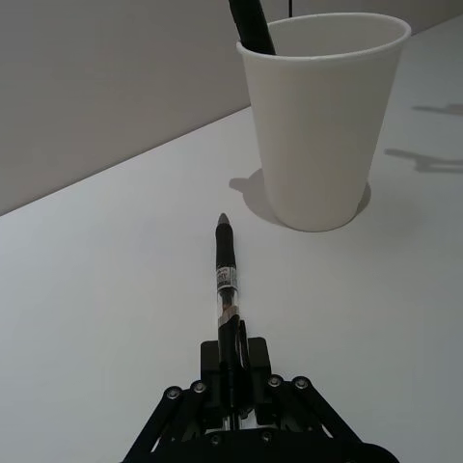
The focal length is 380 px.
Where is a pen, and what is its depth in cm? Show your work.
Location: (244, 16)
Endpoints: (239, 31), (266, 23)
Size in the image = √((266 - 239)² + (31 - 23)²) = 28 px
Actual size ≈ 1.5 cm
Distance = focal length · actual size / size in the image = 380 · 1.5 / 28 = 20.4 cm
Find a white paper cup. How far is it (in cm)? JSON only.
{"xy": [319, 94], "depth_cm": 17.9}
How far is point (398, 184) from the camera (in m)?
0.28
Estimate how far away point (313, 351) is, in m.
0.18
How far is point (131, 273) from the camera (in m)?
0.24
